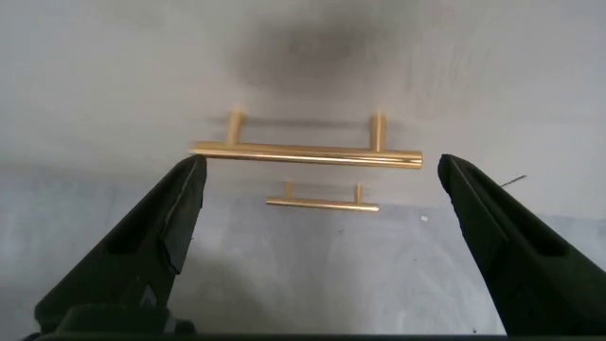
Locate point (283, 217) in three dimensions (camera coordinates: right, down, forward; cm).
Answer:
(-3.3, 8.7, 57.3)

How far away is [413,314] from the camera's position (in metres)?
0.494

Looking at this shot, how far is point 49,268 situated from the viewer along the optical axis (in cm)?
63.9

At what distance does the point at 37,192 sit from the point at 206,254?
41.6 cm

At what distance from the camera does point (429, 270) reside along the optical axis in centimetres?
50.8

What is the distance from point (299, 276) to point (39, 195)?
58.9 cm

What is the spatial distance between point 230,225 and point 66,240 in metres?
0.360

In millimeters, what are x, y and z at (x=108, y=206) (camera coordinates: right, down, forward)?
(-395, 76, 631)

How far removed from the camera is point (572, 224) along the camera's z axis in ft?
1.580

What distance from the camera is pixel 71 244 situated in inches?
25.08

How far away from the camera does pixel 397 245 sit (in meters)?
0.528

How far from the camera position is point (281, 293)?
0.547 meters

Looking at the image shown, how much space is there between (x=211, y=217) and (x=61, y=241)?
337 mm

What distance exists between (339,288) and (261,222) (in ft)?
0.596

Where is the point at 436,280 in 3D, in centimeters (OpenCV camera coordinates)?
(22.0, 18.1, 50.2)

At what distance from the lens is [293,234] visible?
1.855ft

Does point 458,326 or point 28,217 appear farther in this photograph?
point 28,217

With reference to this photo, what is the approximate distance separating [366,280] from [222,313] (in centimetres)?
26.6

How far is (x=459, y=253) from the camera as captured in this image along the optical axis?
50.7 centimetres
